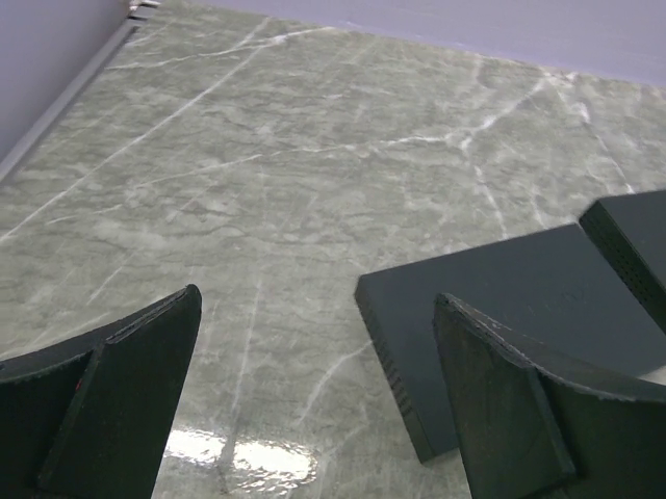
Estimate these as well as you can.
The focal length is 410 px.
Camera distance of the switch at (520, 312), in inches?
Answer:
Roughly 9.1 in
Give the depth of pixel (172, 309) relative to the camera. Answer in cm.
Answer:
Roughly 12.4 cm
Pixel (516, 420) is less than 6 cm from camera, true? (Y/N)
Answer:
N
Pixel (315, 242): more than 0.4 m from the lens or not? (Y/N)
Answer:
N
